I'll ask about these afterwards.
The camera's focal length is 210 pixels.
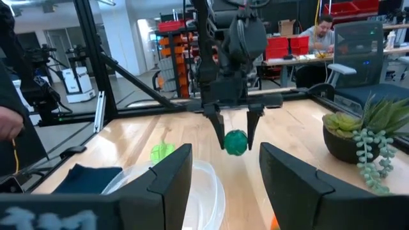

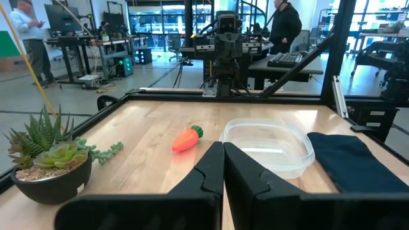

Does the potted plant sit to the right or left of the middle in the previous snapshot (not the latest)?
right
